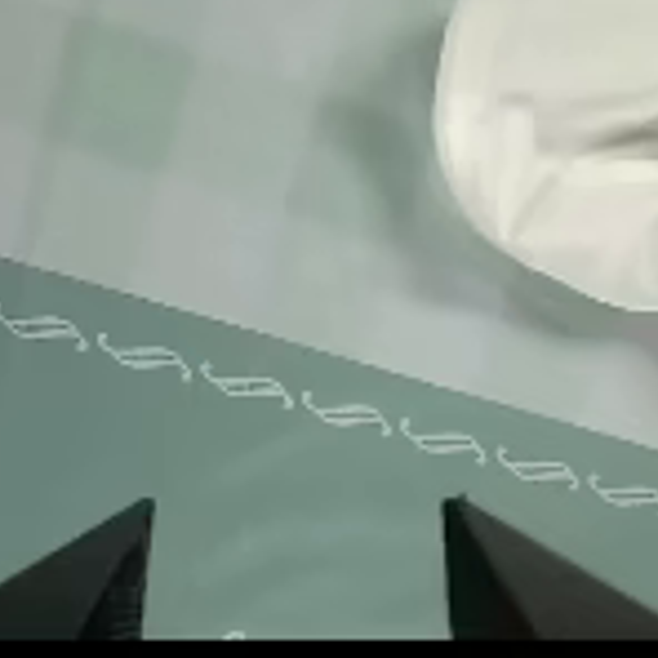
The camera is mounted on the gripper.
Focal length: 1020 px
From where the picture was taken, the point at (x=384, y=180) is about 340 millimetres away.
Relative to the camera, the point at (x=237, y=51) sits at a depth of 324 millimetres.
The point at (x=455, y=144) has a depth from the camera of 339 millimetres.
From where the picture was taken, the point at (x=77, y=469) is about 354 millimetres away.
